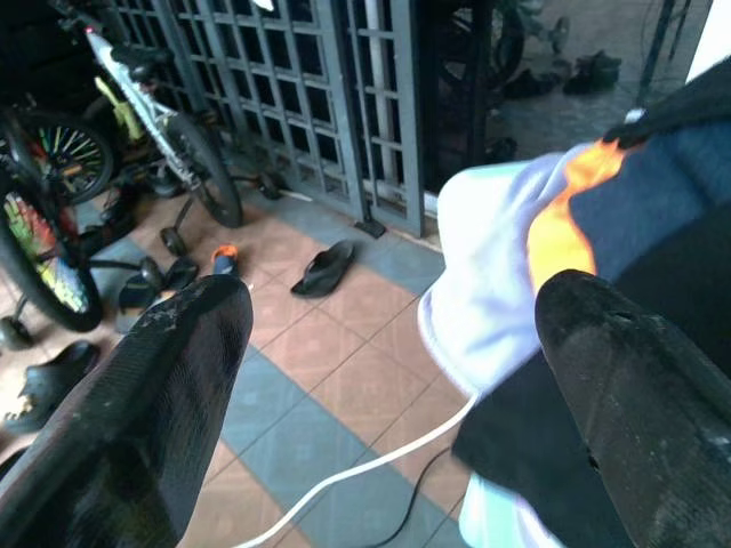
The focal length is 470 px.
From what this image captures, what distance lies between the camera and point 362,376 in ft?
3.480

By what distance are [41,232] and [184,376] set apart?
4.721ft

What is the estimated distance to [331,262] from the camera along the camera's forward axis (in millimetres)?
1319

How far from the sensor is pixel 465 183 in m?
0.412

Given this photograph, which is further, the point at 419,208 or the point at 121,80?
the point at 121,80

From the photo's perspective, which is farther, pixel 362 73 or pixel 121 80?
pixel 121 80

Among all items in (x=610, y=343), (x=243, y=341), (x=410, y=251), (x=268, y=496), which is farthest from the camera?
(x=410, y=251)

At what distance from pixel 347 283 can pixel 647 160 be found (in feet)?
3.570

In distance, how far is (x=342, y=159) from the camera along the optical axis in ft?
4.567

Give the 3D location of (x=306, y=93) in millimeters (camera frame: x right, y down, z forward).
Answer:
(-180, -514, 1349)

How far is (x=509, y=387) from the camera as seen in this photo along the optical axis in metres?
0.221

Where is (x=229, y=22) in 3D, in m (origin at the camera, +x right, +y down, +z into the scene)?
(-0.428, -0.761, 1.426)

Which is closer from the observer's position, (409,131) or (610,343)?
(610,343)

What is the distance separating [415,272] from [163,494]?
1.227 meters

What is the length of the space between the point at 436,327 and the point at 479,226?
3.81 inches

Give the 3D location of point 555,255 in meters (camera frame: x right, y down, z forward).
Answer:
(0.097, -0.008, 0.242)

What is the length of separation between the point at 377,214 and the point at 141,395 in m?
1.393

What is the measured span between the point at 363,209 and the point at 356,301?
33.9 centimetres

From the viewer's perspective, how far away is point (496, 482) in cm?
22.3

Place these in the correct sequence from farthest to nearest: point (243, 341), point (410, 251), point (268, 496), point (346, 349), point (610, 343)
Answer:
point (410, 251) > point (346, 349) > point (268, 496) > point (243, 341) > point (610, 343)

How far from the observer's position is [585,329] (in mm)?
83

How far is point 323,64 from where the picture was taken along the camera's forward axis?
4.061 ft

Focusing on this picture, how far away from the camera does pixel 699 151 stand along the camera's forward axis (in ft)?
0.643
